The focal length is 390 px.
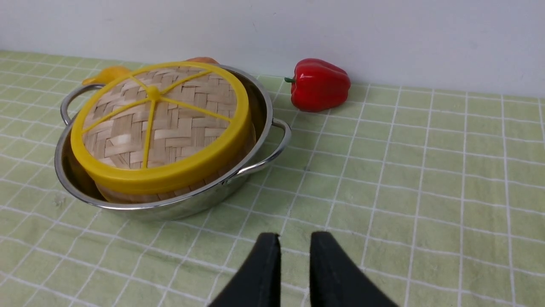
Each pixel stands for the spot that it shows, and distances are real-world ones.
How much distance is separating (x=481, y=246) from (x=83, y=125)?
0.48 meters

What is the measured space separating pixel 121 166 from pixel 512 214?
0.44m

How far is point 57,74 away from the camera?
30.15 inches

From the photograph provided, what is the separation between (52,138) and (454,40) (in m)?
0.63

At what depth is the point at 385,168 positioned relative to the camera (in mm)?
499

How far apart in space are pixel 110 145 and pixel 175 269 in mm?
159

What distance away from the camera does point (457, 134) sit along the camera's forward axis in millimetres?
526

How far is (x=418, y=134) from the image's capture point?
53.5cm

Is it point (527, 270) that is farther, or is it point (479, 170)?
point (479, 170)

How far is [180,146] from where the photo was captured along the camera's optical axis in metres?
0.43

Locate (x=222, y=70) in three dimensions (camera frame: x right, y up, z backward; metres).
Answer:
(-0.081, 0.125, -0.536)

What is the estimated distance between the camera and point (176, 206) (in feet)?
1.37

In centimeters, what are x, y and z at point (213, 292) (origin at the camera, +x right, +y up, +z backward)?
(-7.0, -13.9, -40.9)

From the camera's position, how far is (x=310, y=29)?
0.60 meters

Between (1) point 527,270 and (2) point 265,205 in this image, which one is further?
(2) point 265,205

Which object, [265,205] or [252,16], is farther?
[252,16]

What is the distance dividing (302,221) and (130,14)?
49.7 cm

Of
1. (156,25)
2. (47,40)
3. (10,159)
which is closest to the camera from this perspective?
(10,159)

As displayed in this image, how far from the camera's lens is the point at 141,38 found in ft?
2.35

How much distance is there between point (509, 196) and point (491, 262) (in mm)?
94

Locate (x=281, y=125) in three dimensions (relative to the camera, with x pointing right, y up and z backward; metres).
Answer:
(0.001, 0.041, -0.463)

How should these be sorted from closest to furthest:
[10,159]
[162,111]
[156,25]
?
[162,111]
[10,159]
[156,25]

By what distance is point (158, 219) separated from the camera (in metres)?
0.46
